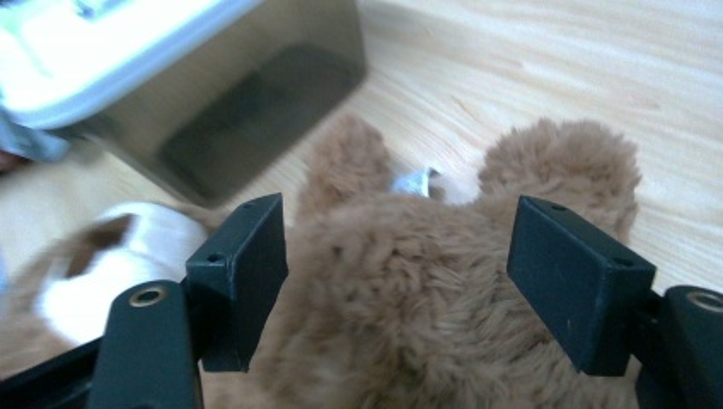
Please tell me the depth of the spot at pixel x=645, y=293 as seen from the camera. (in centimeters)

6.6 cm

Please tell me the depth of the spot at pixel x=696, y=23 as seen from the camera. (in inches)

11.0 in

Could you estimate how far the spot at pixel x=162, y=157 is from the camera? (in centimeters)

23.2 cm

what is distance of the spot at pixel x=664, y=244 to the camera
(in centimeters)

19.8 cm

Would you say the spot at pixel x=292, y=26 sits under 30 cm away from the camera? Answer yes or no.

yes

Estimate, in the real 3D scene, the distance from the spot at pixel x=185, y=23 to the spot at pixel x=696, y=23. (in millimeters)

358 mm

